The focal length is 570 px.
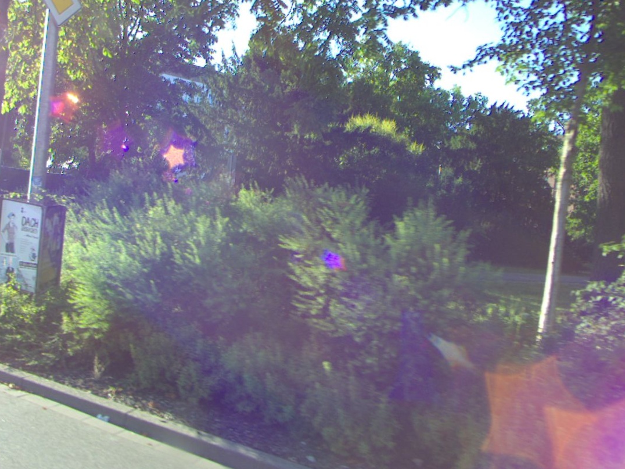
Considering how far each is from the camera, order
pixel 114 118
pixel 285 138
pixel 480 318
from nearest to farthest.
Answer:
pixel 480 318 < pixel 114 118 < pixel 285 138

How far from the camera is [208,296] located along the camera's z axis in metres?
4.65

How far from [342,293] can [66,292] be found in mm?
3351

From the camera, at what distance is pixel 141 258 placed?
4.55m

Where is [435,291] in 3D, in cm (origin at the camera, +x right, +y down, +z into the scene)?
(76, 35, 379)

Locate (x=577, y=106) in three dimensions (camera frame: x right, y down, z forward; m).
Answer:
(2.56, -1.22, 6.05)

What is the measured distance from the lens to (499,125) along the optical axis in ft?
124

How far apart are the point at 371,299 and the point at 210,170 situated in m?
21.0

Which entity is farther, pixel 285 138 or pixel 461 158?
pixel 461 158

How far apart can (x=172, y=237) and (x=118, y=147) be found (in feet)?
47.0

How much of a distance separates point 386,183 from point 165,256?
899 inches

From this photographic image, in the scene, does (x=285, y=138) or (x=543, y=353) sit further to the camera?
(x=285, y=138)

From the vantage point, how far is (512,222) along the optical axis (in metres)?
35.6

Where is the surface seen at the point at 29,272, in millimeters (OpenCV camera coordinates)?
(-2838, 376, 5443)

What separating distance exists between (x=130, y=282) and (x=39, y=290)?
153cm

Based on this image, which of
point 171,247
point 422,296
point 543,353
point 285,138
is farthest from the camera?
point 285,138

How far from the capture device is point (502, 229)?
35.4 m

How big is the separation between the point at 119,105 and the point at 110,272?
43.1 ft

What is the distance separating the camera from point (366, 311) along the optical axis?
378cm

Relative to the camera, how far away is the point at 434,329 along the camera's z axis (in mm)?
3724

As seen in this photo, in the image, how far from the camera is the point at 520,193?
123ft

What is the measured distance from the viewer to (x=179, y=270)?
14.8ft

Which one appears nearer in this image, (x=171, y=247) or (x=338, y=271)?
(x=338, y=271)
